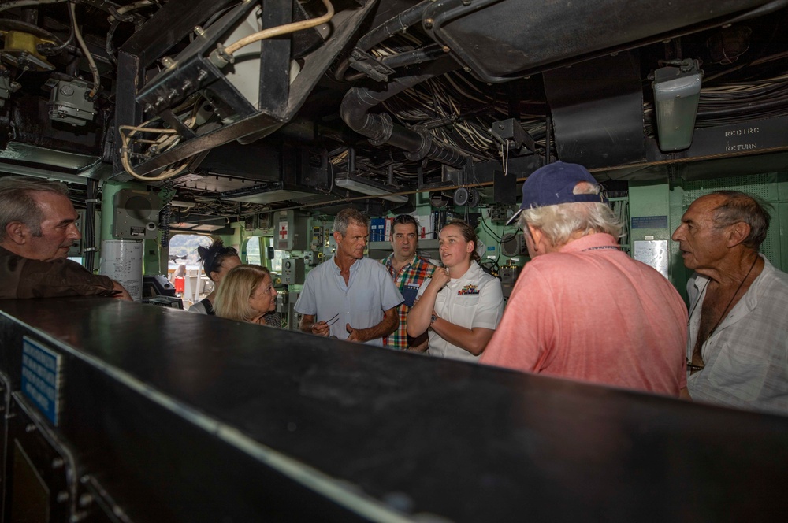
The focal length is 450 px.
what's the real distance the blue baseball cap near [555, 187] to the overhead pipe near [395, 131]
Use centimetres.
Somewhere around 121.9 centimetres.

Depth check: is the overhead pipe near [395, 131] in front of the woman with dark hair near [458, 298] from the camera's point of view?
no

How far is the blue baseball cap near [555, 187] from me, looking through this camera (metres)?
It's roughly 1.110 metres from the lens.

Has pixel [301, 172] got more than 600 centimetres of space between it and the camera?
no

